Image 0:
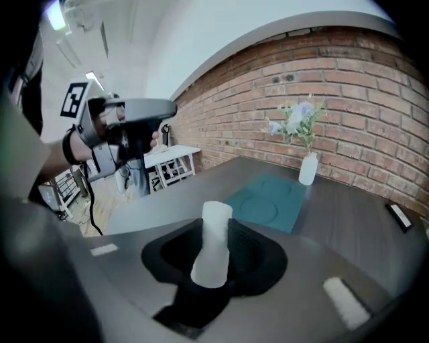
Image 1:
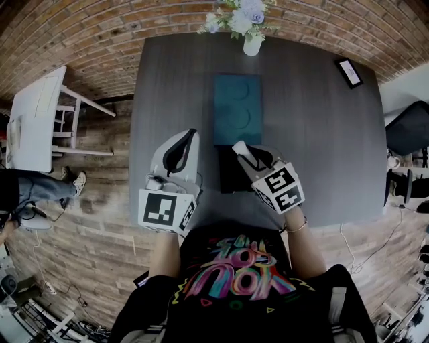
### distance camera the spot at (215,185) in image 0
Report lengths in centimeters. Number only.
41.0

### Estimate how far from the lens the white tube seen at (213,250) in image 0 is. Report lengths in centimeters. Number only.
8.8

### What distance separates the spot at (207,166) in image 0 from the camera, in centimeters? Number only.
111.7

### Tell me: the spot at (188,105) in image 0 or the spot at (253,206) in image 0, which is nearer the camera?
spot at (253,206) in image 0

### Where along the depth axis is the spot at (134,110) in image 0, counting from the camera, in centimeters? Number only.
9.8

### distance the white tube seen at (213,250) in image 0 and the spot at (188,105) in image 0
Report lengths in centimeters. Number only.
126.5

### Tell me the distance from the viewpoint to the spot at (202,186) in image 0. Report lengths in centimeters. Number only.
40.7

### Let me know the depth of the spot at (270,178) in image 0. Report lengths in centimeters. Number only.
28.2

